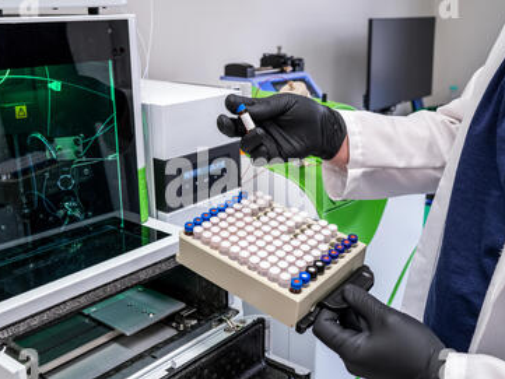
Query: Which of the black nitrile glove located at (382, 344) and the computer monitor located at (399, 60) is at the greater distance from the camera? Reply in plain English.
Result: Between the black nitrile glove located at (382, 344) and the computer monitor located at (399, 60), the more distant from the lens is the computer monitor.
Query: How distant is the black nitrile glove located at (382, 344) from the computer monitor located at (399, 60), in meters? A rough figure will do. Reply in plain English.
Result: The segment joining the computer monitor located at (399, 60) and the black nitrile glove located at (382, 344) has a length of 1.80 meters.
